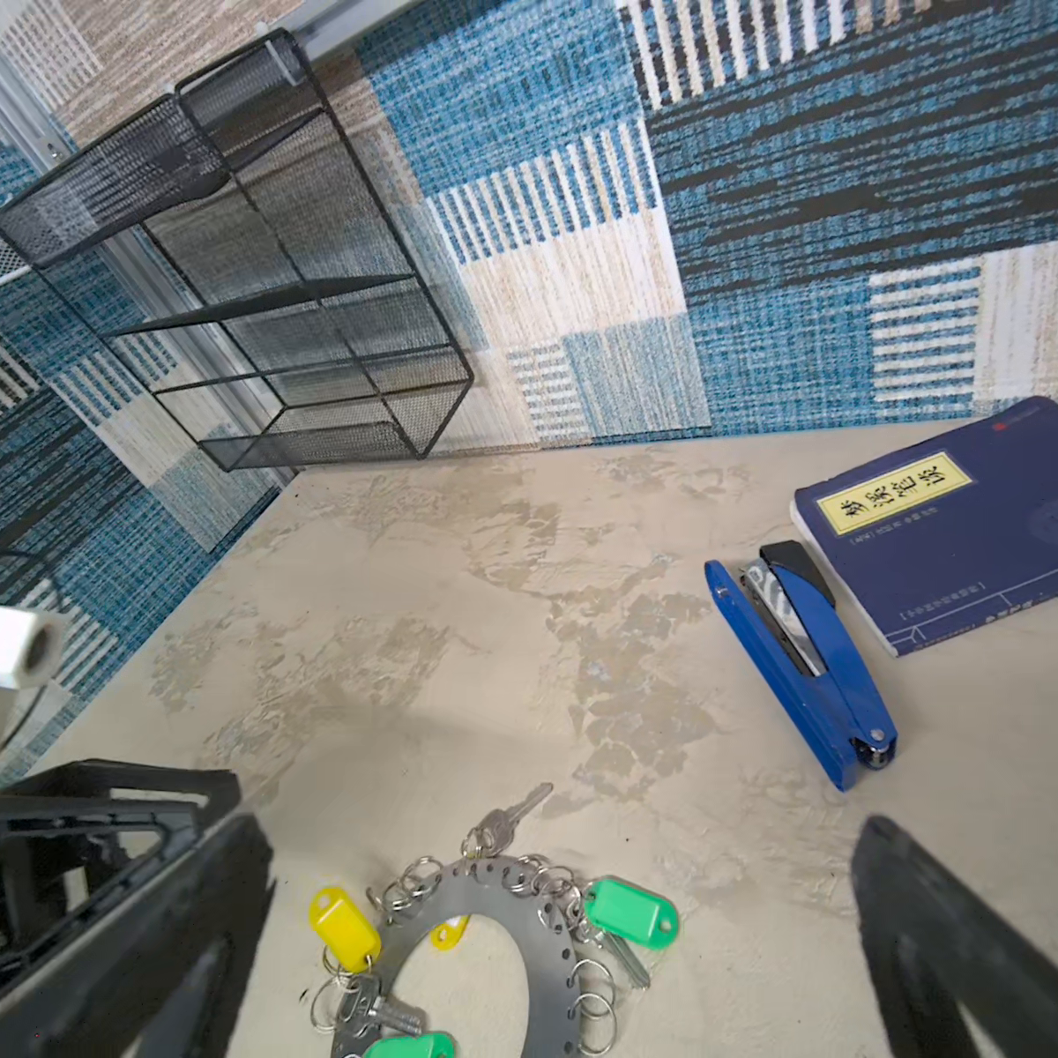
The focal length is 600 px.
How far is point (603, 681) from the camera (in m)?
0.408
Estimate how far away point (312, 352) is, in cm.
70.5
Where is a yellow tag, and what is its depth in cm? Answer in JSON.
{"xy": [926, 479], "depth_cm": 40.5}
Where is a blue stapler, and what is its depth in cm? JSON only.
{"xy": [778, 604], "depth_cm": 37.2}
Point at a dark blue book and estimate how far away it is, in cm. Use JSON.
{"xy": [996, 516], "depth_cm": 37.1}
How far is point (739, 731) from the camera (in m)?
0.349
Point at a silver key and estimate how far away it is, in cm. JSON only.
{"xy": [602, 938], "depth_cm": 30.1}
